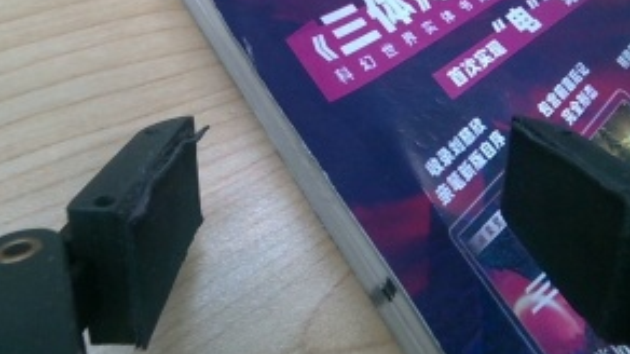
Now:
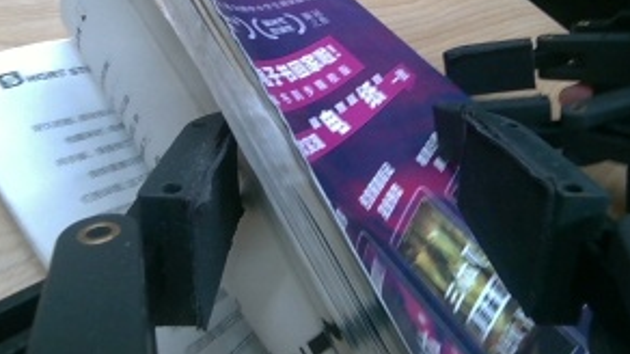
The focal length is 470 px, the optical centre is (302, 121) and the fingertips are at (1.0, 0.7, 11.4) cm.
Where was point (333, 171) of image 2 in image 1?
[509, 79]
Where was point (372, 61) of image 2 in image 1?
out of view
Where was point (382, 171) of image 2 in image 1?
[576, 71]
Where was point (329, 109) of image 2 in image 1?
[518, 5]
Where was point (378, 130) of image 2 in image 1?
[574, 28]
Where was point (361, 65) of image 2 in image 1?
out of view
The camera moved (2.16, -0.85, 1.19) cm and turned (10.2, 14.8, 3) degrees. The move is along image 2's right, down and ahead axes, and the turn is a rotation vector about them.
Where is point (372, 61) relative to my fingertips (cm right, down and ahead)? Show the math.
Same point in image 1: out of view, so can't triangulate
Depth: about 21.3 cm
Right of the camera = (x - centre x) * depth / focal length = (372 - 302) * 21.3 / 470 = 3.2 cm
Down from the camera = (y - centre y) * depth / focal length = (61 - 121) * 21.3 / 470 = -2.7 cm
From the fingertips = (right, down, depth) - fingertips = (3.2, -2.7, 21.3) - (1.0, 0.7, 11.4) = (2.2, -3.4, 9.9) cm
Between the fingers? no
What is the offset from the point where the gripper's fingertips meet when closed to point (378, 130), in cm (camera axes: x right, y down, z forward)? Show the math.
Same point in image 1: (574, 28)
Lens distortion: small
Corrected for the turn = (574, 28) rotated by (-10.2, -14.8, -3) degrees = (424, 109)
Disparity in x = 424 - 378 = 46 px
Pixels from centre = 424 - 302 = 122 px
Depth = (focal length * move right - pixels from centre * move ahead) / disparity = (470 * 2.16 - 122 * 1.19) / 46 = (1015.2 - 145.18) / 46 = 870.02 / 46 = 18.9 cm
Right of the camera = (x - centre x) * depth / focal length = (378 - 302) * 18.9 / 470 = 3.1 cm
Down from the camera = (y - centre y) * depth / focal length = (130 - 121) * 18.9 / 470 = 0.4 cm
From the fingertips = (right, down, depth) - fingertips = (3.1, 0.4, 18.9) - (1.0, 0.7, 11.4) = (2.1, -0.3, 7.5) cm
Between the fingers? no
